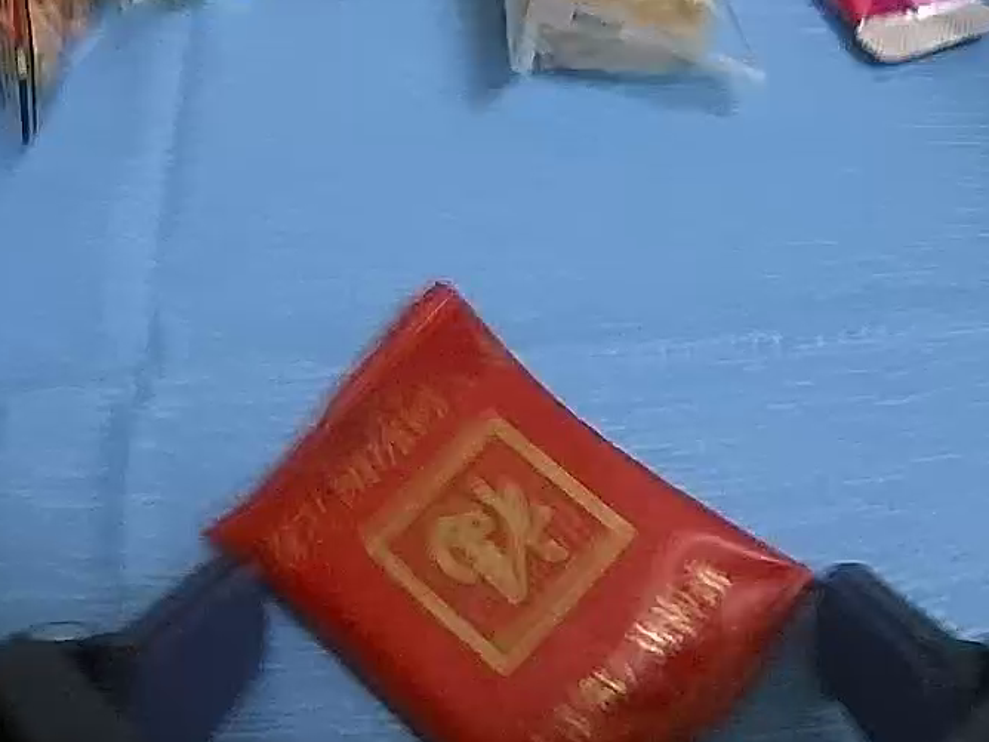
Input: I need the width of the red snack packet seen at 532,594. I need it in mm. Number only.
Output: 48
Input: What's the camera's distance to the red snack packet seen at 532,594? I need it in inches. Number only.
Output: 5.7
